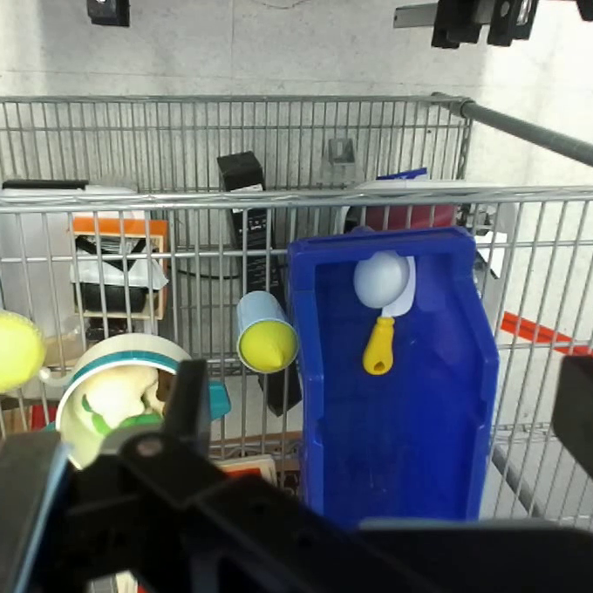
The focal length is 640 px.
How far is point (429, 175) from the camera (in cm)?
123.3
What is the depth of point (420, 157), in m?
1.220
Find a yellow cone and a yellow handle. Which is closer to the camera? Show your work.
Yellow cone: at (267, 339), depth ≈ 48.9 cm
Yellow handle: at (378, 348), depth ≈ 56.2 cm
Compare the depths: 48.9 < 56.2
Closer to the camera: yellow cone
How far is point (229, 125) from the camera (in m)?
1.111
